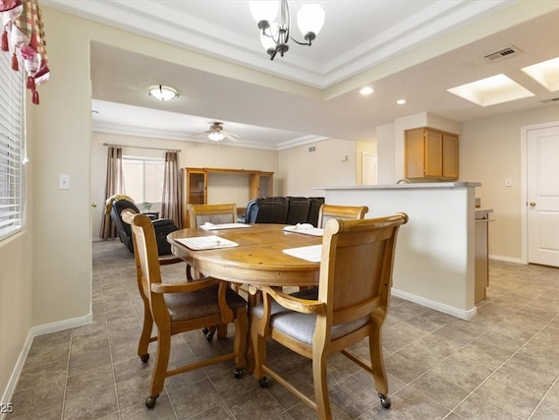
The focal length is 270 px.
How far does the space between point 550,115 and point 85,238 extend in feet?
18.9

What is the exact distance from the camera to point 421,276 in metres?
2.50

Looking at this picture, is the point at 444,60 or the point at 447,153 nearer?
the point at 444,60

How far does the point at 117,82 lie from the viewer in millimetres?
2866

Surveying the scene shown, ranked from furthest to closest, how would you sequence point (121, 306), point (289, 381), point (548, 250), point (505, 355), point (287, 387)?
point (548, 250)
point (121, 306)
point (505, 355)
point (289, 381)
point (287, 387)

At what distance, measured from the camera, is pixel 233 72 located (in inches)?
110

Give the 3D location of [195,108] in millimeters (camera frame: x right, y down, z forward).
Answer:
(-1190, -1436, 3791)

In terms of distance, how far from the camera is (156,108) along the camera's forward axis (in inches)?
149

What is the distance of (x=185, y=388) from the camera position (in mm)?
1391

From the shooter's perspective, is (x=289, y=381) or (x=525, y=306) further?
(x=525, y=306)

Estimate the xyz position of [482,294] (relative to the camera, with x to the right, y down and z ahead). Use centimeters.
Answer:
(191, 80, 260)

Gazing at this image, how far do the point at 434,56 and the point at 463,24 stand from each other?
0.28m

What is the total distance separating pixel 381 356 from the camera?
4.24ft

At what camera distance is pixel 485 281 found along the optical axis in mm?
2598

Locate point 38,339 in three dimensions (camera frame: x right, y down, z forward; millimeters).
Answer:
(-1655, 890, 1804)

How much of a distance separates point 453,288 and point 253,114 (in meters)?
3.35

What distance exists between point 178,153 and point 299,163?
3188 millimetres

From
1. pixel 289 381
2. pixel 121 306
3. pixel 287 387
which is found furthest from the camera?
pixel 121 306

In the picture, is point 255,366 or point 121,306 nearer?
point 255,366

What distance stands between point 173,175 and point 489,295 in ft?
20.1

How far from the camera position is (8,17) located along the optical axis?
1050mm

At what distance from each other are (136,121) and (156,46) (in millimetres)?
3663

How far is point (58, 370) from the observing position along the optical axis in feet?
4.93
